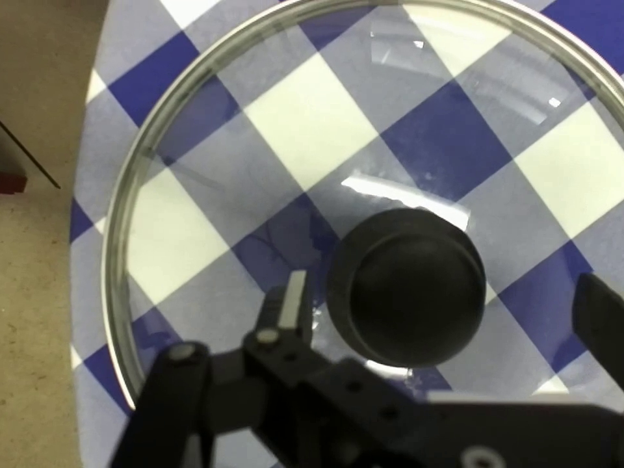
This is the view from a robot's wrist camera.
farther from camera (the spot at pixel (437, 422) vs the spot at pixel (54, 404)) = The spot at pixel (54, 404).
the spot at pixel (62, 133) to the spot at pixel (584, 416) dist = 41.7 inches.
more remote of the spot at pixel (62, 133) and the spot at pixel (308, 259) = The spot at pixel (62, 133).
3D dist the spot at pixel (54, 404) to the spot at pixel (263, 276) = 38.9 inches.
depth at the spot at pixel (584, 416) = 3.5 inches.
camera depth of the spot at pixel (190, 232) = 8.5 inches.
distance from camera to the spot at pixel (263, 276) = 8.5 inches.
